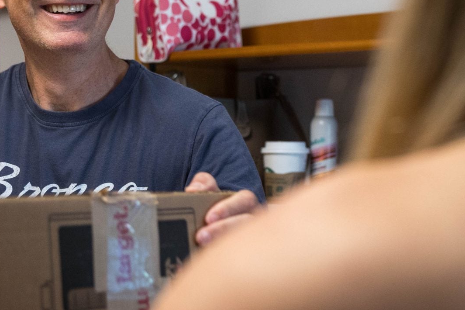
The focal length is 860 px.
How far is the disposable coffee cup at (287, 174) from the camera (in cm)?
200.8
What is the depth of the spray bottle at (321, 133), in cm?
204.7
